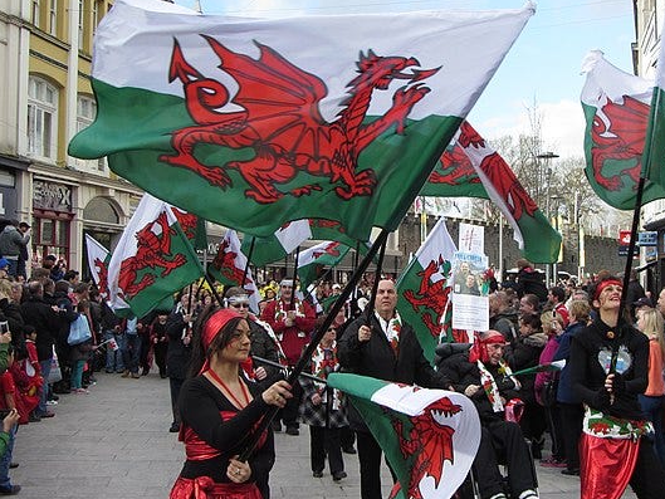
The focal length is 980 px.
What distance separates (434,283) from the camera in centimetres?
1055

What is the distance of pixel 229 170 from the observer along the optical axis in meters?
4.52

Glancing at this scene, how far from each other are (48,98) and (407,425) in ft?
104

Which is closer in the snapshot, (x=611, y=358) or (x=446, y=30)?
(x=446, y=30)

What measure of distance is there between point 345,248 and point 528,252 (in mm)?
9803

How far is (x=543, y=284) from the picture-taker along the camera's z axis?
19184 mm

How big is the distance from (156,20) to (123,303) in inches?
333

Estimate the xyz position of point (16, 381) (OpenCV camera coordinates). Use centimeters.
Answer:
(-308, 129, 980)

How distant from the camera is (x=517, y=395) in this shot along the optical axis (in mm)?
9200

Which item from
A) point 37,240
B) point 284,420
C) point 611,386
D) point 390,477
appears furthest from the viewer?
point 37,240

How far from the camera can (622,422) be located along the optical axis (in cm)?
575

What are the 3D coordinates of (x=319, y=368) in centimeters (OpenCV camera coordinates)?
(-14, 134, 1097)

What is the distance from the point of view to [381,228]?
15.0ft

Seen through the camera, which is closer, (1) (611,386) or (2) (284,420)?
(1) (611,386)

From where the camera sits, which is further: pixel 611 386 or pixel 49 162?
pixel 49 162

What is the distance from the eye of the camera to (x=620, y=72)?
7938mm

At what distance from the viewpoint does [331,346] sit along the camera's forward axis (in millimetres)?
11458

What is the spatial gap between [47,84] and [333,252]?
803 inches

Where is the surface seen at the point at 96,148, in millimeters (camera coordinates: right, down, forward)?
(-1055, -451, 4455)

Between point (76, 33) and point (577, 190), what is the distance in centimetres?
2913

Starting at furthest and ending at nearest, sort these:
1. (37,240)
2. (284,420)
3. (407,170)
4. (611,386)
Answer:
1. (37,240)
2. (284,420)
3. (611,386)
4. (407,170)

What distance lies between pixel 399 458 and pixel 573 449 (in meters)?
5.34

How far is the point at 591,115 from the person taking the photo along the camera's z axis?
7842 millimetres
